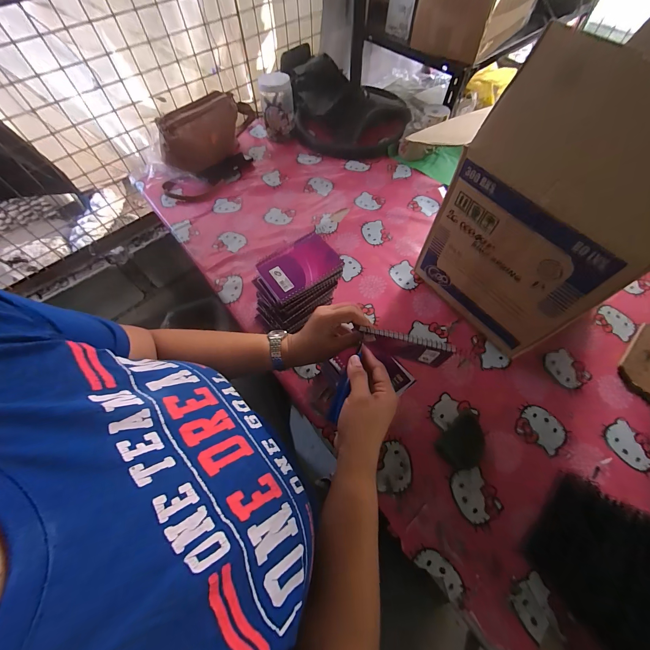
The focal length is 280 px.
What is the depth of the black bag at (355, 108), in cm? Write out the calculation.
Opposite edges: (285, 72), (400, 139)
True size ≈ 43.7 cm
Apparent size = √((400 − 285)² + (139 − 72)²) = 133 px
Depth = focal length × true size ÷ apparent size = 280 × 43.7 ÷ 133 = 92.0 cm
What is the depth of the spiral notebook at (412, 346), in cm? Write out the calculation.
Opposite edges: (358, 331), (456, 351)
True size ≈ 14.8 cm
Apparent size = √((456 − 358)² + (351 − 331)²) = 100 px
Depth = focal length × true size ÷ apparent size = 280 × 14.8 ÷ 100 = 41.4 cm
